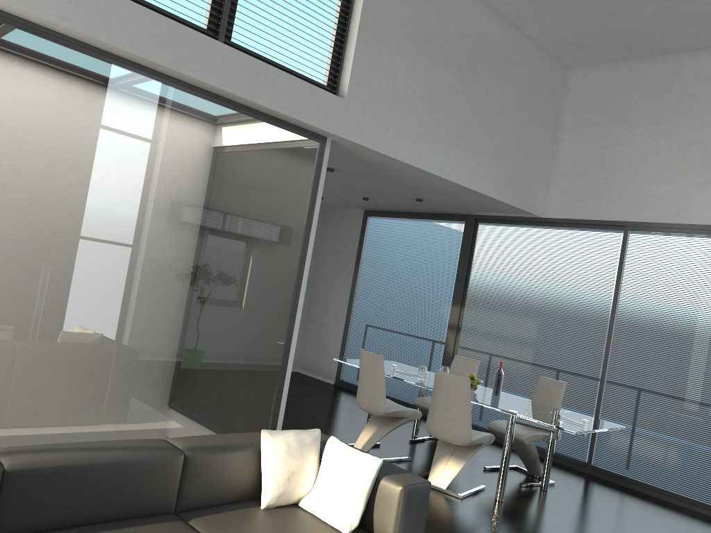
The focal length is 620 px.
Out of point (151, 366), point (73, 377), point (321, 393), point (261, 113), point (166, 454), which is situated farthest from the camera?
point (321, 393)

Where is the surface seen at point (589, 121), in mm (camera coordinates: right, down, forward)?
(2674, -1660, 7026)

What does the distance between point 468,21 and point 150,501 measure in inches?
201

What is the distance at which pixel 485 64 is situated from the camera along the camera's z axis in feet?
20.4

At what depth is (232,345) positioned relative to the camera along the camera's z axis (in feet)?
15.2

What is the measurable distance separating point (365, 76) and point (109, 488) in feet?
12.2

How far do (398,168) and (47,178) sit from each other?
3.16 m

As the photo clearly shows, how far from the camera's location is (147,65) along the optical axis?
12.9 feet

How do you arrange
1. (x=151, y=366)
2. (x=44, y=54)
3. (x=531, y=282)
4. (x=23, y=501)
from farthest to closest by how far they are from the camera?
(x=531, y=282), (x=151, y=366), (x=44, y=54), (x=23, y=501)

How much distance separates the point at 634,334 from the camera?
635cm

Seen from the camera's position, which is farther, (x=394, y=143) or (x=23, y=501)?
(x=394, y=143)

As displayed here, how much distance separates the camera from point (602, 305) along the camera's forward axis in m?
6.63

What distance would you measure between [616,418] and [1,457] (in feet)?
18.8

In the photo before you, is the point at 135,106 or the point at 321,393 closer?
the point at 135,106

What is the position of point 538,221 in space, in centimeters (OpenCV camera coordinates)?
(217, -54, 731)

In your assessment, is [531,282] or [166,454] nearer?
[166,454]

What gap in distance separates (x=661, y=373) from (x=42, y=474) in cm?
566

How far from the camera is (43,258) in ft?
12.0

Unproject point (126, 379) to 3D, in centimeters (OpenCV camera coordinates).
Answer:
(-151, 75, 408)

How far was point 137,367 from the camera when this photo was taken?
4.12 metres

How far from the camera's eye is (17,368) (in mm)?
3607

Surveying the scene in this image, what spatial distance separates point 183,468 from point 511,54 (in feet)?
17.8

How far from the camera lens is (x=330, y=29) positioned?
16.4 ft
